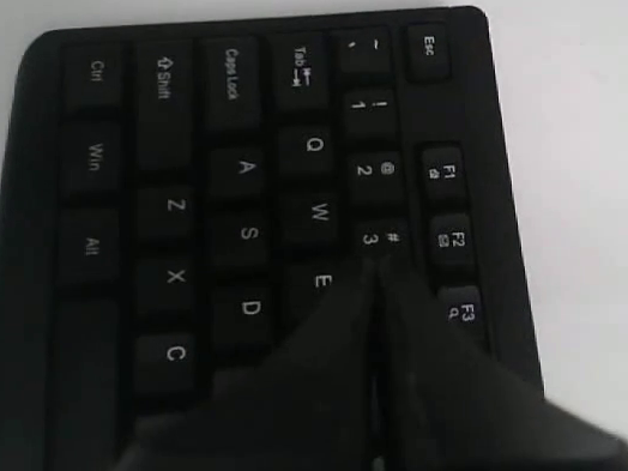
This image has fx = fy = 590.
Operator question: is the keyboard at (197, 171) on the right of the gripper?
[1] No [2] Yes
1
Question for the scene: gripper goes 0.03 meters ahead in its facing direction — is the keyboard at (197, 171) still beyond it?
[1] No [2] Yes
2
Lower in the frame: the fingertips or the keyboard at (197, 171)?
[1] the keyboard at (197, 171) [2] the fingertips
2
